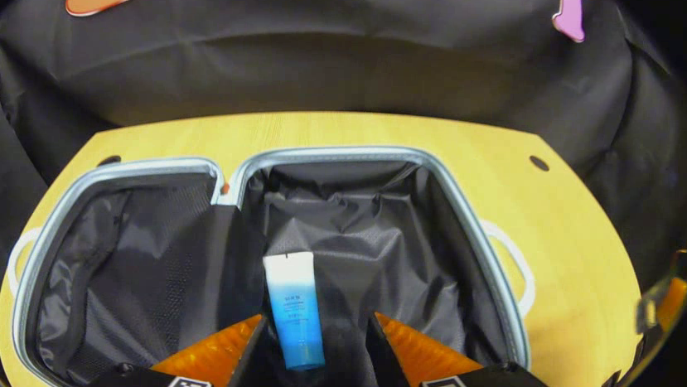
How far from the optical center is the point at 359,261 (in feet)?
0.795

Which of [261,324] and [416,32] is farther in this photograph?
[416,32]

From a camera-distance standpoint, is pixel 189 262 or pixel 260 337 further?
pixel 189 262

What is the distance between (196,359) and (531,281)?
0.349 meters

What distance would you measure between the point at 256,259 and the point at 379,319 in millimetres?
123

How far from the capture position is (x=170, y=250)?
0.608 ft

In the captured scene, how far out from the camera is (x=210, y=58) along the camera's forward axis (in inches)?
13.48

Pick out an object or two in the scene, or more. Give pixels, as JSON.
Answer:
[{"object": "white-to-blue tube", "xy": [294, 308]}, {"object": "suitcase", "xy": [68, 206]}, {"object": "pale wooden worktop", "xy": [565, 256]}]

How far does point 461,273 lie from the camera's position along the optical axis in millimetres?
207

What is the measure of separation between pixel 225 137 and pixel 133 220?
9.07 inches

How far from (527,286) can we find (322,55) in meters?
0.479

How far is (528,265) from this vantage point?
0.268 meters

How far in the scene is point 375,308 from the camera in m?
0.208

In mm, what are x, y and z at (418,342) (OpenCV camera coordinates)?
(36, 77, 99)

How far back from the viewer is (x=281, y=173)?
27.5cm

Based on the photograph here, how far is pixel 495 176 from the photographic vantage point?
1.294 feet

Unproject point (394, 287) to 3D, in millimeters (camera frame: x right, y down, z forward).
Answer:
(48, 97, 224)
